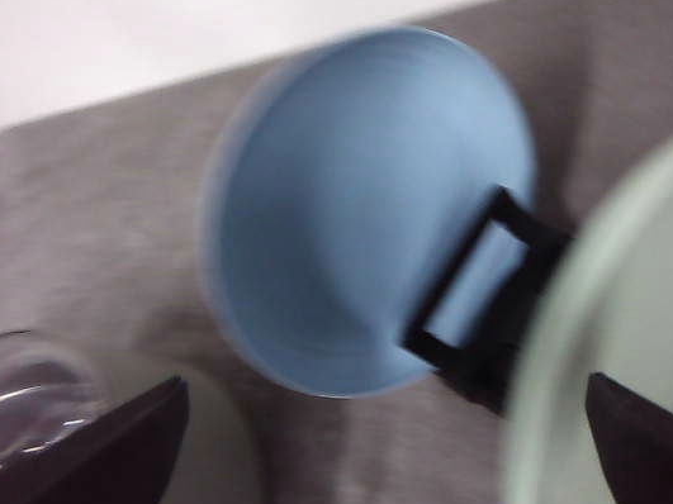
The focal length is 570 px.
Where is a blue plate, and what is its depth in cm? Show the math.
Location: (363, 160)
Opposite edges: (258, 368), (451, 39)
Apparent size = sqrt((451 - 258)^2 + (368 - 39)^2) = 381 px
Physical size: about 19.0 cm
Depth = focal length * physical size / apparent size = 570 * 19.0 / 381 = 28.4 cm
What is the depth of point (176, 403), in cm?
11.2
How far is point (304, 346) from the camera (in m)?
0.31
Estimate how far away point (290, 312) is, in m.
0.30
